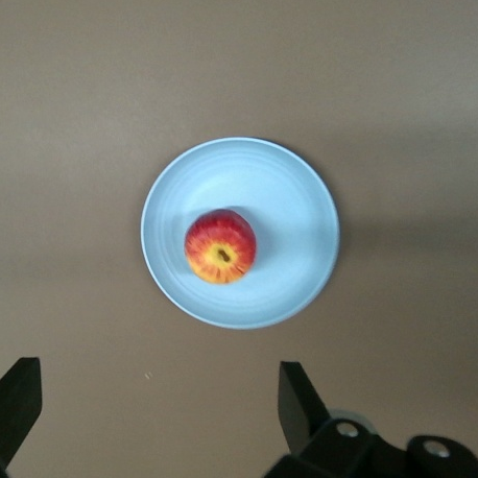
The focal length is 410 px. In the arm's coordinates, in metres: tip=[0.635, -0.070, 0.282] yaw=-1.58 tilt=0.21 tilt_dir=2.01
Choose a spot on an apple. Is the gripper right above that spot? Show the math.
Apple: at (219, 246)
Spot straight below the gripper: (219, 256)
Gap right in the image ≈ 0.001 m
Gap up in the image ≈ 0.009 m
Image right, in the arm's axes = (cos(yaw), sin(yaw)) = (cos(-1.58), sin(-1.58)) = (-0.009, -1.000)
Image up, in the arm's axes = (-sin(yaw), cos(yaw)) = (1.000, -0.009)
Move = gap right · image right + gap up · image up = 0.001 · (-0.009, -1.000) + 0.009 · (1.000, -0.009) = (0.009, -0.001) m
Target = tip + move = (0.635, -0.070) + (0.009, -0.001) = (0.644, -0.071) m
Length of the move = √(0.009² + (-0.001)²) = 0.009 m
Lined up (within 0.02 m)? 0.009 < 0.02, so yes
